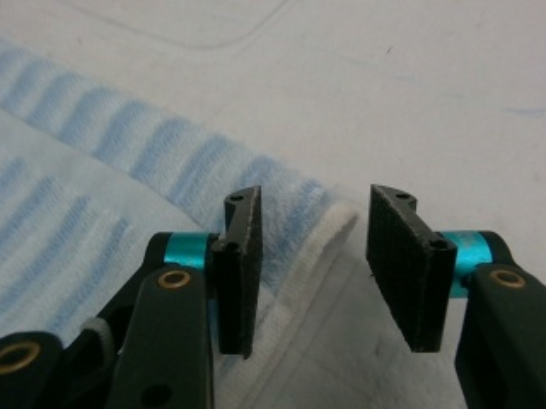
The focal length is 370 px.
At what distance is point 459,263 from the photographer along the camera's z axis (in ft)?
0.24

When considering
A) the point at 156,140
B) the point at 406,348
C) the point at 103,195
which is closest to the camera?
the point at 406,348

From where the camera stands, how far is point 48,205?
0.13 meters

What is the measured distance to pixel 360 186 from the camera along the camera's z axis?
4.79 inches

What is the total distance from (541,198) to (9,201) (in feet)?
0.59

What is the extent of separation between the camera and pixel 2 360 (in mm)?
52

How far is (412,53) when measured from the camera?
14.9 centimetres

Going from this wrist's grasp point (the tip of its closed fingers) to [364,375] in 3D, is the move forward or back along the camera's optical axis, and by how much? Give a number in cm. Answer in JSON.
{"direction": "back", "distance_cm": 1.8}

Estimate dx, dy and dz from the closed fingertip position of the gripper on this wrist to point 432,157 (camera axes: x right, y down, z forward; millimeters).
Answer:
(43, -22, 12)

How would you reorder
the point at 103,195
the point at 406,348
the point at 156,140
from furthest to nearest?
the point at 156,140 → the point at 103,195 → the point at 406,348

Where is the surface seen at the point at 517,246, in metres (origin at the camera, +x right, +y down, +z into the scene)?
(0.071, 0.012, 0.106)

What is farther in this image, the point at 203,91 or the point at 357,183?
the point at 203,91

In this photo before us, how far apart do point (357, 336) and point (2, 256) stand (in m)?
0.12

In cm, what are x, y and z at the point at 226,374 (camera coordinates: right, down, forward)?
(-1.2, 4.5, 9.8)

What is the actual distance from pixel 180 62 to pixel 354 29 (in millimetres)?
77

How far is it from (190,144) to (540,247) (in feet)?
0.39

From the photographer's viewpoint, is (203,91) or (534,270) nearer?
(534,270)

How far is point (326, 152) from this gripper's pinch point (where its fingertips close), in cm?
3.2

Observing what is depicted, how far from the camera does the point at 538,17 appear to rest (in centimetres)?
15.1

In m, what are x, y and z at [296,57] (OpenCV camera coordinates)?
(0.010, -0.062, 0.156)

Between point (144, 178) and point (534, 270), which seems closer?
point (534, 270)

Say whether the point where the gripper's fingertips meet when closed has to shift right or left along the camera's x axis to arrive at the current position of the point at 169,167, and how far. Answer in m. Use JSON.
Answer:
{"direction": "left", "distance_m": 0.047}

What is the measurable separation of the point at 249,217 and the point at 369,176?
0.06 metres

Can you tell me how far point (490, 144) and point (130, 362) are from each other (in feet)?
0.41

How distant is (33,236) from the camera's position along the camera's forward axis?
0.419 ft

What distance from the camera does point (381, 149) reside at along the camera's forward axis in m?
0.13

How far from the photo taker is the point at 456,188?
4.62 inches
